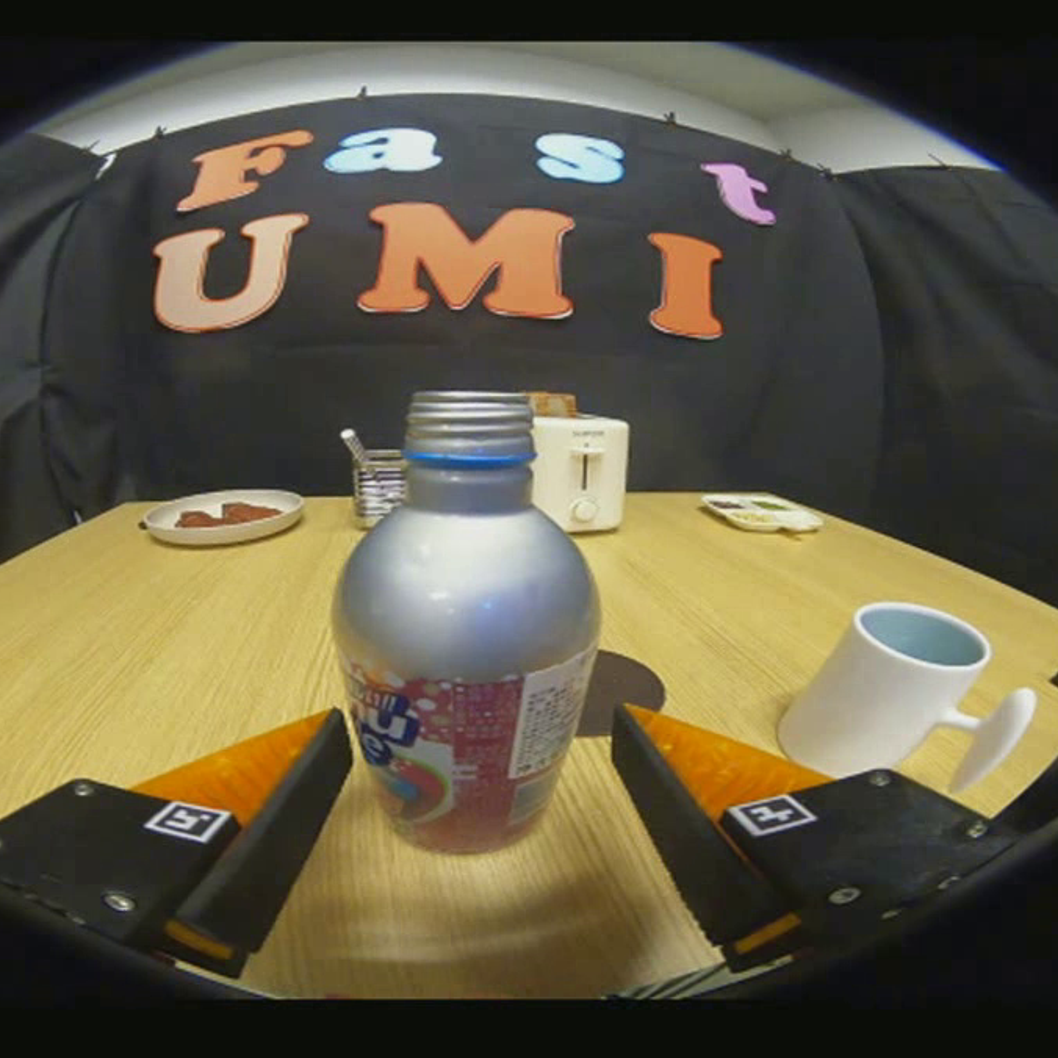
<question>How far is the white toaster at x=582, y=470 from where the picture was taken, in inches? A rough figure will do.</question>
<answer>Around 21 inches</answer>
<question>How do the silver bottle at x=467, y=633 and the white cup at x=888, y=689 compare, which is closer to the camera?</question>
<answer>The silver bottle</answer>
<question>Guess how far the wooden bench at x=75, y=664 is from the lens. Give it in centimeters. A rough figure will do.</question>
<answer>Around 26 centimeters</answer>
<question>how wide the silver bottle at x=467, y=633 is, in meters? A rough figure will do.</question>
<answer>Around 0.06 meters</answer>
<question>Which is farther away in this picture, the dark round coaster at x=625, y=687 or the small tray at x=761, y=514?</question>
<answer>The small tray</answer>
